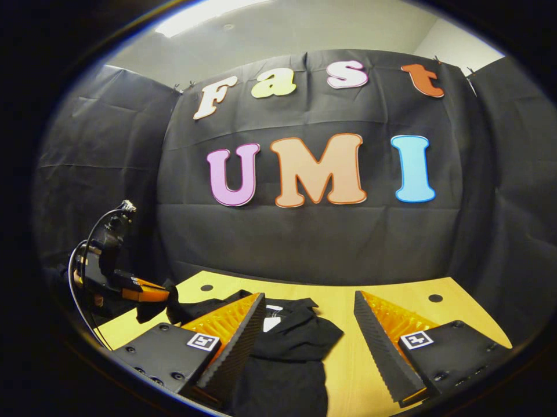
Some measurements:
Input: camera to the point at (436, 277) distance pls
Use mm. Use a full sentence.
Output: The z-distance from the camera to the point at (436, 277) is 524 mm.
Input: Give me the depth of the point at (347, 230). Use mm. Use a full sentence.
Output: Relative to the camera, the point at (347, 230) sits at a depth of 658 mm.
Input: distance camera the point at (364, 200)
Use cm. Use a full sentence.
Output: The z-distance from the camera to the point at (364, 200) is 63.4 cm.
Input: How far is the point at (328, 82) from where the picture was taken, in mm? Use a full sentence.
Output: The estimated depth of the point at (328, 82) from the camera is 659 mm.
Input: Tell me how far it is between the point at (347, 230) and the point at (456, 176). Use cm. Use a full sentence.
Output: The point at (347, 230) and the point at (456, 176) sit about 52.3 cm from each other.
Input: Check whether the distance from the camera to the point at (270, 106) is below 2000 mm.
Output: yep
